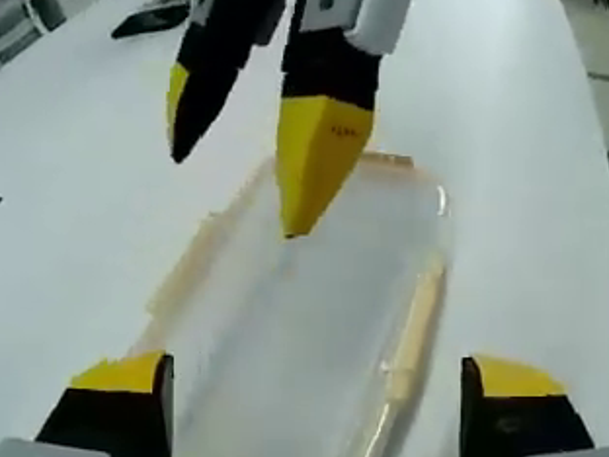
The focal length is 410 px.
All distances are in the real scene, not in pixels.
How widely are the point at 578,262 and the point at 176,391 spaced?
25.8 centimetres

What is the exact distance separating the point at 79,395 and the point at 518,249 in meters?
0.248

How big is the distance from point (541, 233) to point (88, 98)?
1.848 feet

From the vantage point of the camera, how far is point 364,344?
22.5cm

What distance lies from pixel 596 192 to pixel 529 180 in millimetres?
55

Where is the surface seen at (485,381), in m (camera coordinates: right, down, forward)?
(0.048, 0.043, 0.100)

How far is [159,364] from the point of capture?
10.6cm

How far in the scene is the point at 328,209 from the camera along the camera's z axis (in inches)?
11.53

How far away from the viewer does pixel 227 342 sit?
0.241 metres

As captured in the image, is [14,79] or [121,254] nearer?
[121,254]

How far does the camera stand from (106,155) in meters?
0.397

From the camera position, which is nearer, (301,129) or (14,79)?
(301,129)

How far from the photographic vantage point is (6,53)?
7.398ft

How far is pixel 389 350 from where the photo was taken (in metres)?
0.220

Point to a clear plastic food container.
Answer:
[307, 342]

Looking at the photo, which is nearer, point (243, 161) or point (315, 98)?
point (315, 98)

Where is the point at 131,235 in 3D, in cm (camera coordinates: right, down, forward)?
(-13.9, 0.9, 31.4)

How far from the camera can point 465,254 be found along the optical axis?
247mm

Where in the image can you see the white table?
[14,215]
